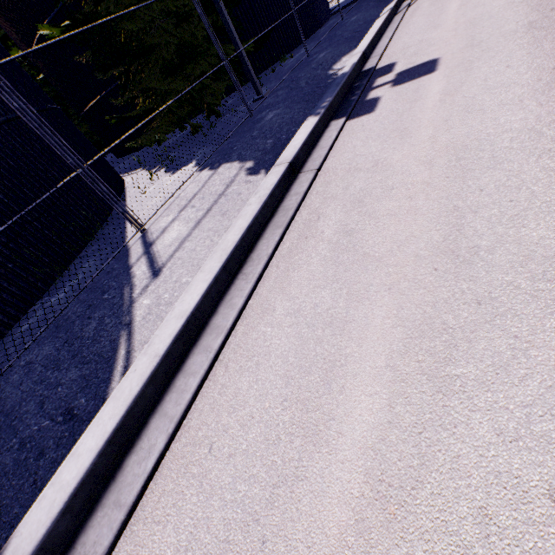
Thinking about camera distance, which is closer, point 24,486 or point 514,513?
point 514,513

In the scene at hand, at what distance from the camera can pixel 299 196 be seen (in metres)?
3.89

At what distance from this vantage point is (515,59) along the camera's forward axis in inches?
150

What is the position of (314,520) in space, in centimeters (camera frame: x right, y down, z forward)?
(20, 133, 152)

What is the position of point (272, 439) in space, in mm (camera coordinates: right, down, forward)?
(-33, 1116, 1915)

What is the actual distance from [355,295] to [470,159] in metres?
1.98

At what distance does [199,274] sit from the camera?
327 cm

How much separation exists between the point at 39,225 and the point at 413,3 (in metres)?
13.1

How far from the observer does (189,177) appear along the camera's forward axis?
673cm

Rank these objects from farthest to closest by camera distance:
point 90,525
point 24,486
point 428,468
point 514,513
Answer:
point 24,486 → point 90,525 → point 428,468 → point 514,513

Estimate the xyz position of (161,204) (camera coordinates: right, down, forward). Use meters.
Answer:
(-2.77, -1.75, 6.64)

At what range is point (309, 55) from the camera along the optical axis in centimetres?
1115

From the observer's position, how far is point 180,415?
91.7 inches

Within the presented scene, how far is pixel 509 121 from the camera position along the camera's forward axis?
3.00 metres

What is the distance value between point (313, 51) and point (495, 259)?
13.1 m

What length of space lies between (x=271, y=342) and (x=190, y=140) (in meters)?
10.6

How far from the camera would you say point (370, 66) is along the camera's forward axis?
21.3 ft

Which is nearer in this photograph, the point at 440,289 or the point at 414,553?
the point at 414,553

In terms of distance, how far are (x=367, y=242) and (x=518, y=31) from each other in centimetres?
480

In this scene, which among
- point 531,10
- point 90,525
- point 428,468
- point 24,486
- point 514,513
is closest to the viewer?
point 514,513

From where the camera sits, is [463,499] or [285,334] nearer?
[463,499]

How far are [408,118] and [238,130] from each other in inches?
212

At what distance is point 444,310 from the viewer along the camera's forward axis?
1.97 meters
